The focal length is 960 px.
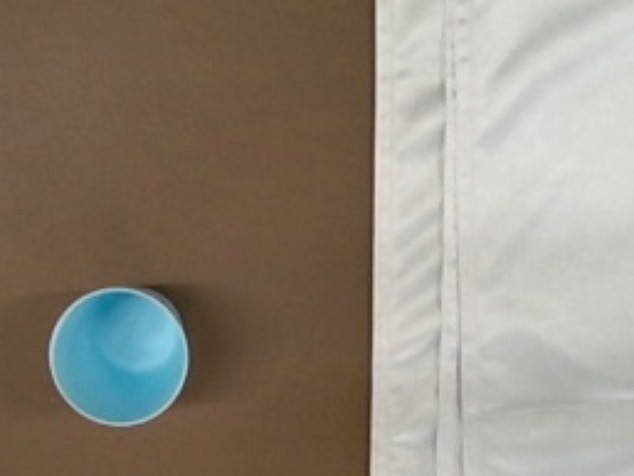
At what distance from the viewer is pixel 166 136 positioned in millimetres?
585

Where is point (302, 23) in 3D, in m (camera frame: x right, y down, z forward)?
(-0.010, -0.127, 0.585)

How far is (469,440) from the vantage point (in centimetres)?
60.7

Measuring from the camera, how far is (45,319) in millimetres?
589

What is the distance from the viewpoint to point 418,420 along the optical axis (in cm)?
60.5

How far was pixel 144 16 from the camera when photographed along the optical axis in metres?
0.579

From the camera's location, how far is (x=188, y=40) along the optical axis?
58.2 cm

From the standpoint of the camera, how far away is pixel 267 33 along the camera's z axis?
0.585 metres

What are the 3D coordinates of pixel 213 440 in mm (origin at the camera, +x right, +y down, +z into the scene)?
(-67, 129, 601)

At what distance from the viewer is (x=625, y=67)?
0.596m

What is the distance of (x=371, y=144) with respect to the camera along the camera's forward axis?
593 millimetres

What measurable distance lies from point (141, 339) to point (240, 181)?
0.376 feet

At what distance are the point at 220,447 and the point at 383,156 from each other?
0.686 feet

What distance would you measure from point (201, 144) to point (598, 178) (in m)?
0.242

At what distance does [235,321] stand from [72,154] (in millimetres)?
144

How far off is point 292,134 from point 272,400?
0.167m

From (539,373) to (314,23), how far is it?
0.256 metres

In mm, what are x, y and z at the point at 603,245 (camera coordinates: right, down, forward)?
(174, 6, 604)
